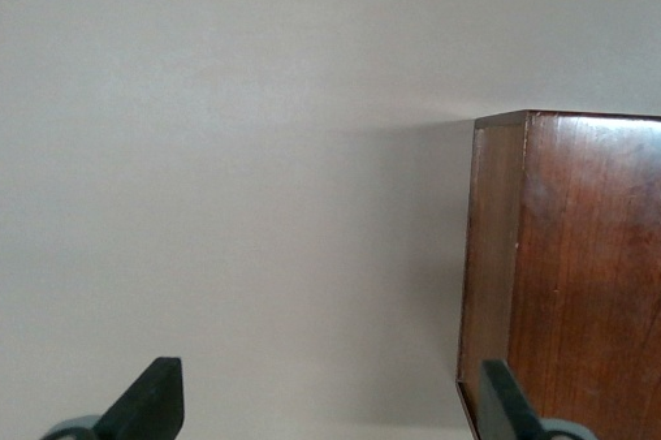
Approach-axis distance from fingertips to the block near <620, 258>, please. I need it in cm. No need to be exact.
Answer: 26 centimetres
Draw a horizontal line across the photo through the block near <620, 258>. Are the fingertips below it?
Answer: yes
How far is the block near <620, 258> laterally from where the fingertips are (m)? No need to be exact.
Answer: 0.23 metres right
